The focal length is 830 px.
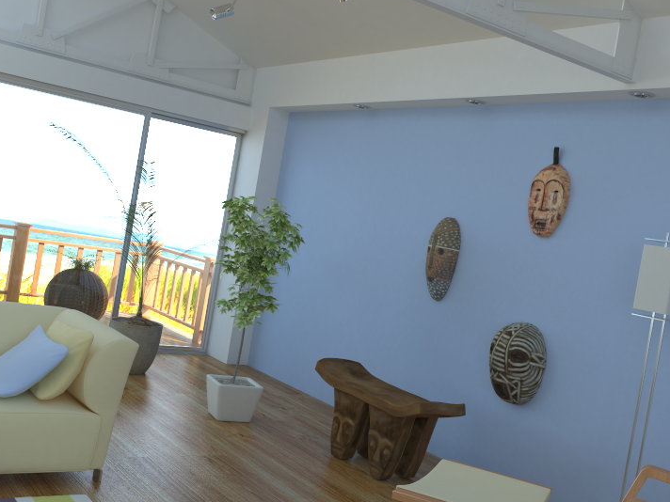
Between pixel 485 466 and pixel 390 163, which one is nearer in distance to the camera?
pixel 485 466

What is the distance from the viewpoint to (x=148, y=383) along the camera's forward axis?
19.3ft

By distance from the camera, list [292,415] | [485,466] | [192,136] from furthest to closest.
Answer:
[192,136] > [292,415] > [485,466]

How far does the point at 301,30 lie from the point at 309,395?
8.94 feet

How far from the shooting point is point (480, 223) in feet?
16.7

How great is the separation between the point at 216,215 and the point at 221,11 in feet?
6.90

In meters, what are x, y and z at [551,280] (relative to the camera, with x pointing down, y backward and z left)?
(0.16, -4.57, -1.20)

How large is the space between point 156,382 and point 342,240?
1.69 meters

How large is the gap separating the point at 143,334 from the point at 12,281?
121 centimetres

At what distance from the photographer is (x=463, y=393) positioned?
5028mm

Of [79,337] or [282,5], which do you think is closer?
[79,337]

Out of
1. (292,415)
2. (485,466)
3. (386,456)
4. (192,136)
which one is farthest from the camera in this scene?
(192,136)

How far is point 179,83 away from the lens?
6.93 m

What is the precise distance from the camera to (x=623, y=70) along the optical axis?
4.01 metres

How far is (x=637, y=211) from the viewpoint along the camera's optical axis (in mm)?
4178

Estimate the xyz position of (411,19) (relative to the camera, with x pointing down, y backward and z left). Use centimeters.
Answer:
(-144, -517, -48)

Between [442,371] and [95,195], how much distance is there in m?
3.20

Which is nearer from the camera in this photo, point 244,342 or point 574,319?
point 574,319

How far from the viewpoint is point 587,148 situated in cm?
449

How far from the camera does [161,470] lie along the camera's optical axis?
4.02m

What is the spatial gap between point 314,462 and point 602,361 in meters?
1.63

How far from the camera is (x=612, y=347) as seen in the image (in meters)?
4.21

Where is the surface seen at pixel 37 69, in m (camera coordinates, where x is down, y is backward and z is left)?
(-1.35, -6.25, 2.21)
